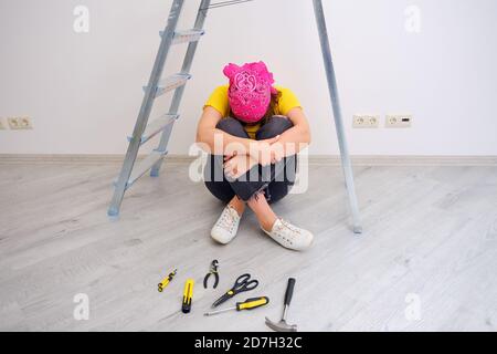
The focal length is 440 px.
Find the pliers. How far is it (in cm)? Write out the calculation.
Location: (212, 272)
Endpoints: (207, 288), (217, 260)
Apparent size = √((217 − 207)² + (288 − 260)²) = 30 px
Real size ≈ 11.8 cm
Depth = focal length × real size / apparent size = 440 × 11.8 / 30 = 173.1 cm
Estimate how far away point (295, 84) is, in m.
2.437
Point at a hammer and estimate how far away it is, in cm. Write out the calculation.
Location: (285, 311)
Endpoints: (279, 331), (293, 278)
Apparent size = √((293 − 279)² + (331 − 278)²) = 55 px
Real size ≈ 18.8 cm
Depth = focal length × real size / apparent size = 440 × 18.8 / 55 = 150.4 cm
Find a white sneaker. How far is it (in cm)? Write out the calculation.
Location: (291, 236)
Endpoints: (262, 229), (312, 243)
Apparent size = √((312 − 262)² + (243 − 229)²) = 52 px
Real size ≈ 21.8 cm
Depth = focal length × real size / apparent size = 440 × 21.8 / 52 = 184.5 cm
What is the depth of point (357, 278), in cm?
170.6
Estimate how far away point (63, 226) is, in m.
2.113
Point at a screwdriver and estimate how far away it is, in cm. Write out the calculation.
Location: (244, 305)
Endpoints: (203, 314), (268, 300)
Apparent size = √((268 − 203)² + (314 − 300)²) = 66 px
Real size ≈ 24.0 cm
Depth = focal length × real size / apparent size = 440 × 24.0 / 66 = 160.0 cm
